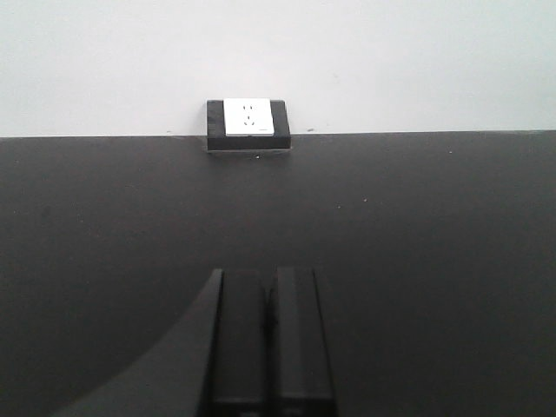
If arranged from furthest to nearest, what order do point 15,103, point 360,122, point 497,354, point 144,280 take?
point 360,122
point 15,103
point 144,280
point 497,354

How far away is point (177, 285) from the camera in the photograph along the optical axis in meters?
0.40

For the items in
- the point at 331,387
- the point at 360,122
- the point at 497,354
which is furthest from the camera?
the point at 360,122

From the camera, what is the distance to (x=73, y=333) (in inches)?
13.35

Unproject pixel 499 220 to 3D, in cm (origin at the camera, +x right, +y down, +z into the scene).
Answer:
(29.3, 3.8, 54.6)

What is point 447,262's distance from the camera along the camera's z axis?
0.45 metres

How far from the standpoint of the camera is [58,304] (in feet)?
1.22

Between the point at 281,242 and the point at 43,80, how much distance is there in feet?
1.78

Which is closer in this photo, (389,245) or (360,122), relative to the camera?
(389,245)

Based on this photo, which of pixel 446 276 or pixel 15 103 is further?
pixel 15 103

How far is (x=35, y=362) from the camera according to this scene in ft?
1.02

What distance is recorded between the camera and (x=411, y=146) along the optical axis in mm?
810

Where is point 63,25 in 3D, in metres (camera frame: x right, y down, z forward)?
(-0.336, -0.271, 0.711)

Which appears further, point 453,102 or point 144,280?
point 453,102

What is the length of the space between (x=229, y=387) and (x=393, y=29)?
827 mm

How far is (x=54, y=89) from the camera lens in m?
0.75

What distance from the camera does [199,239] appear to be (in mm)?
477

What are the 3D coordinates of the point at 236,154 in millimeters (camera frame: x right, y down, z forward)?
(-54, -62, 739)

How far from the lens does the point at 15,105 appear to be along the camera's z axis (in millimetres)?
754

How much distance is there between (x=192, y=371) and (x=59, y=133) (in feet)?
2.67

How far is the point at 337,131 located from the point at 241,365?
0.81m

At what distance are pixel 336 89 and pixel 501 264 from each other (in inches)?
18.96

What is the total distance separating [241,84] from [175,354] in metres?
0.76
